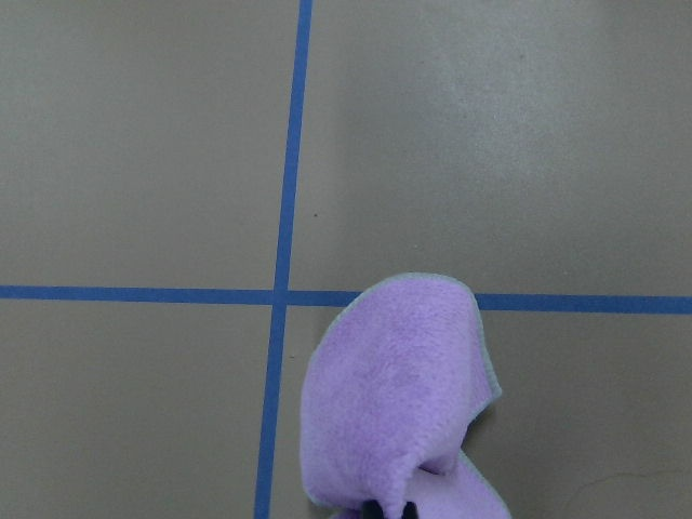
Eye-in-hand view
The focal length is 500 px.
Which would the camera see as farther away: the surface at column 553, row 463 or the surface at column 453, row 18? The surface at column 453, row 18.
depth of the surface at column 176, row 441 Roughly 0.327 m.
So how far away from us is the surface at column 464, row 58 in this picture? Roughly 0.342 m.
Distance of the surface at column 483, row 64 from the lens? Roughly 0.338 m.
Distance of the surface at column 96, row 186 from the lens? Roughly 0.382 m.
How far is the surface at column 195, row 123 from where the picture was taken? Roughly 0.375 m.
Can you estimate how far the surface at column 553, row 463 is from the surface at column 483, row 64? Roughly 0.254 m.
